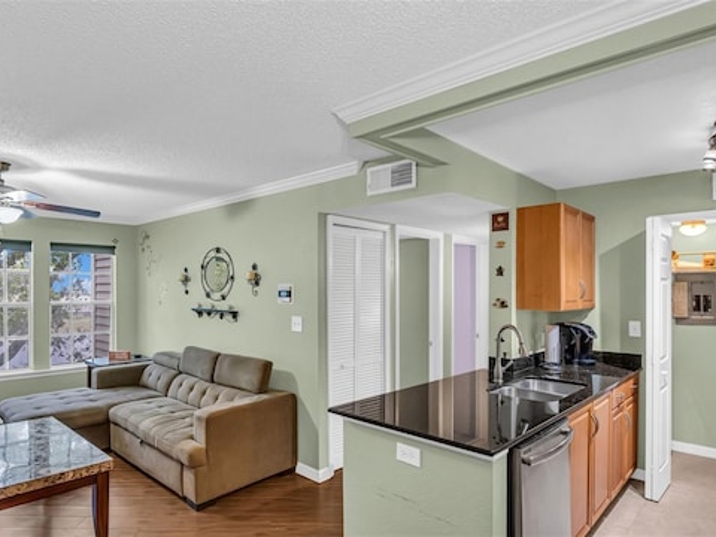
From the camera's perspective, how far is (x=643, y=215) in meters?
3.93

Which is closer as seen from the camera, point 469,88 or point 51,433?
point 469,88

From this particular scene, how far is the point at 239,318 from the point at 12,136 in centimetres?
239

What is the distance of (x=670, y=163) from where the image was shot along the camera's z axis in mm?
3514

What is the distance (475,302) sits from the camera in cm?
544

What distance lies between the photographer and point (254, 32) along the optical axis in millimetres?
1661

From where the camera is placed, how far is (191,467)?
3.21 meters

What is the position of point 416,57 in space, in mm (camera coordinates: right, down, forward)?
(225, -824, 1898)

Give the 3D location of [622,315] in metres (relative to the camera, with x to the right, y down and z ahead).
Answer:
(2.13, 0.38, 4.07)

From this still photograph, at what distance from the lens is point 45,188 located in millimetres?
4077

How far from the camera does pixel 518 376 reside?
345 centimetres

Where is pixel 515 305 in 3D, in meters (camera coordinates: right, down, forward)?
(1.14, 0.27, 3.61)

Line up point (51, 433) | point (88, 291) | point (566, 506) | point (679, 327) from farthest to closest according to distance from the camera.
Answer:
point (88, 291), point (679, 327), point (51, 433), point (566, 506)

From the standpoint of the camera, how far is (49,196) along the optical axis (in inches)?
173

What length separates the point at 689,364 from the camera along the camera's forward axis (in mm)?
4624

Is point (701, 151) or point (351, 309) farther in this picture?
point (351, 309)

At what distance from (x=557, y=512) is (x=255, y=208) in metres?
3.25

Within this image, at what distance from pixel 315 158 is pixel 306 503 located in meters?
2.44

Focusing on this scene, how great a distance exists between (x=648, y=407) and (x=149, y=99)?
12.4ft

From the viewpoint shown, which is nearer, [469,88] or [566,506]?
[469,88]

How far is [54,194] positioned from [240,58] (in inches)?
136

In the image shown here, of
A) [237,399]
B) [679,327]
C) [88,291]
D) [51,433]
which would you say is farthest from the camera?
[88,291]

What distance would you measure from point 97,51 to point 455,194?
2.08 metres
